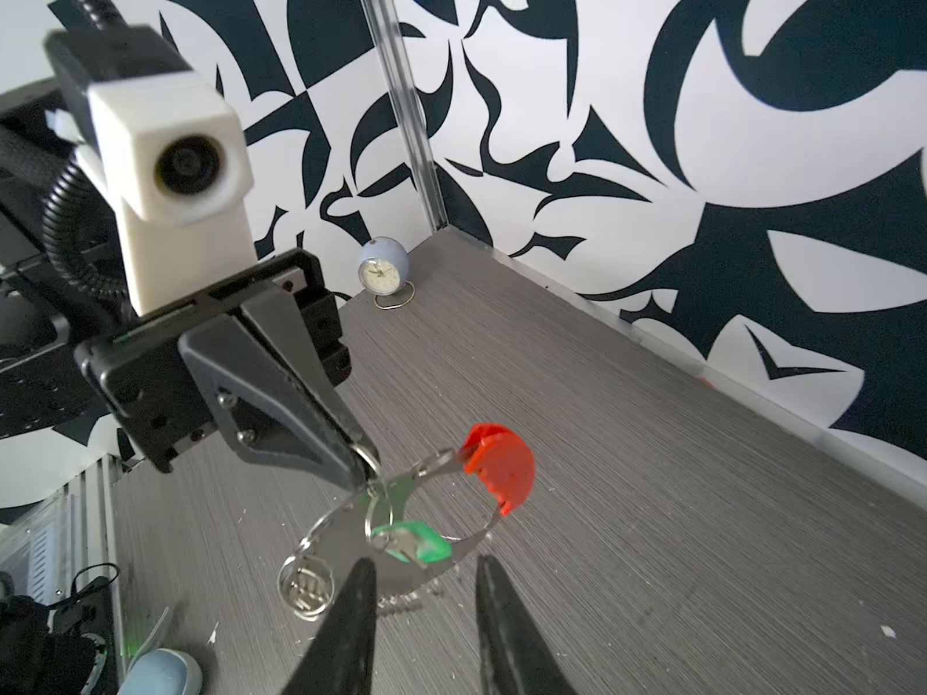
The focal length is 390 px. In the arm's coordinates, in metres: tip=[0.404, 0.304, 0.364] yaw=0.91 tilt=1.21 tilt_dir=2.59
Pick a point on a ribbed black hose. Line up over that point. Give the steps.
Ribbed black hose: at (70, 198)
Going straight down, the gripper lands at: (529, 679)
Error right in the image ≈ -0.121 m
Error up in the image ≈ 0.116 m
Image right, in the arm's axes = (cos(yaw), sin(yaw)) = (cos(0.91), sin(0.91)) = (0.614, 0.790)
Image up, in the arm's axes = (-sin(yaw), cos(yaw)) = (-0.790, 0.614)
Move = error right · image right + error up · image up = -0.121 · (0.614, 0.790) + 0.116 · (-0.790, 0.614) = (-0.166, -0.024) m
Target = tip + move = (0.404, 0.304) + (-0.166, -0.024) = (0.238, 0.280) m
Distance to move = √((-0.166)² + (-0.024)²) = 0.168 m
Lined up before the move (within 0.02 m)? 0.168 ≥ 0.02, so no
